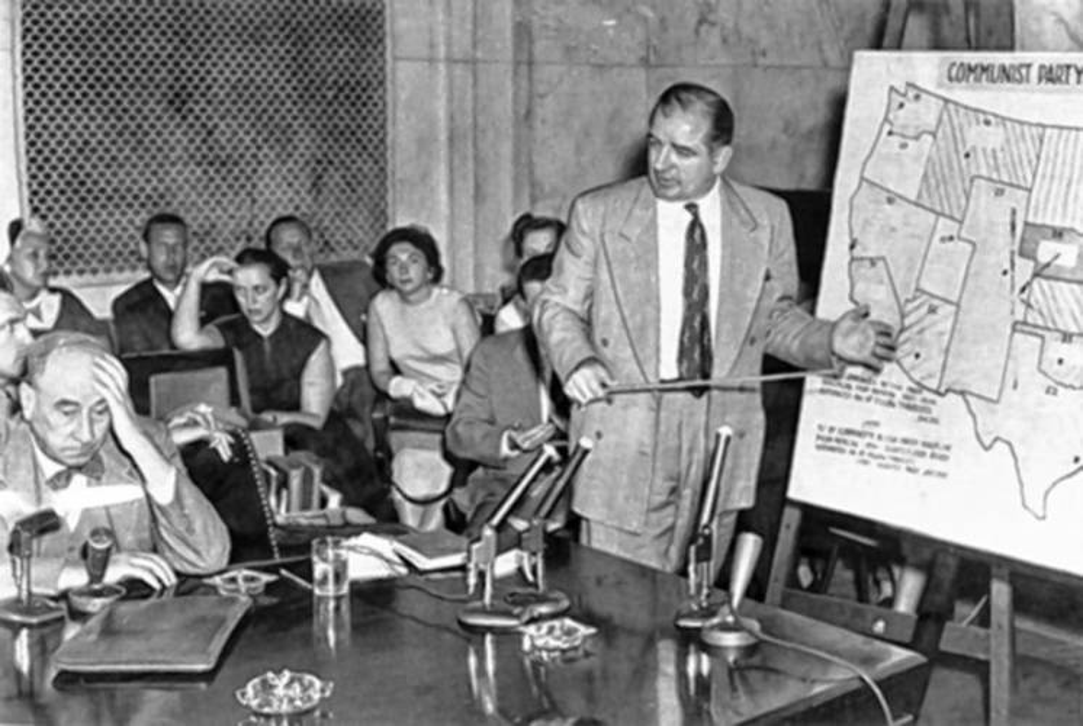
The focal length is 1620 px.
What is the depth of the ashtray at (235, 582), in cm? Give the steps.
Edge pixels: (204, 579), (268, 585)
Actual size ≈ 13.2 cm
Size in pixels = √((268 - 204)² + (585 - 579)²) = 64 px
Distance = focal length × actual size / size in pixels = 1620 × 13.2 / 64 = 334.1 cm
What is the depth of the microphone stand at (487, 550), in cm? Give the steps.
Edge pixels: (543, 447), (511, 630)
Actual size ≈ 35.5 cm
Size in pixels = √((543 - 511)² + (630 - 447)²) = 186 px
Distance = focal length × actual size / size in pixels = 1620 × 35.5 / 186 = 309.2 cm
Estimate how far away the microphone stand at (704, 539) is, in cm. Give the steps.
Edge pixels: (729, 426), (694, 629)
Actual size ≈ 39.5 cm
Size in pixels = √((729 - 694)² + (629 - 426)²) = 206 px
Distance = focal length × actual size / size in pixels = 1620 × 39.5 / 206 = 310.6 cm
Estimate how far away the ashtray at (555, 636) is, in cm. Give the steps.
Edge pixels: (522, 635), (597, 631)
Actual size ≈ 13.8 cm
Size in pixels = √((597 - 522)² + (635 - 631)²) = 75 px
Distance = focal length × actual size / size in pixels = 1620 × 13.8 / 75 = 298.1 cm
